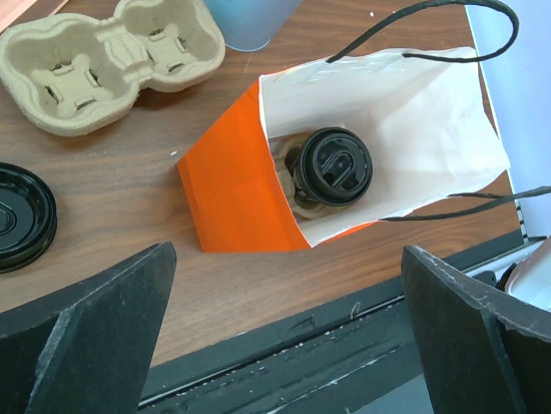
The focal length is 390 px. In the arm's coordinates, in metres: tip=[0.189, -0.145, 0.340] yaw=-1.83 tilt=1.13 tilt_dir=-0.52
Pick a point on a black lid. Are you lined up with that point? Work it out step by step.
Black lid: at (17, 200)
Where the gripper would land, going straight down: (153, 267)
Offset right in the picture ≈ -0.127 m
Offset up in the picture ≈ 0.056 m
Picture right, in the arm's axes = (cos(yaw), sin(yaw)) = (cos(-1.83), sin(-1.83)) = (-0.256, -0.967)
Picture up, in the arm's axes = (-sin(yaw), cos(yaw)) = (0.967, -0.256)
Move = offset right × picture right + offset up × picture up = -0.127 × (-0.256, -0.967) + 0.056 × (0.967, -0.256) = (0.087, 0.108) m
Goal = tip + move = (0.189, -0.145) + (0.087, 0.108) = (0.276, -0.037) m
Distance to move = √(0.087² + 0.108²) = 0.139 m
Lined up (within 0.02 m)? 0.139 ≥ 0.02, so no
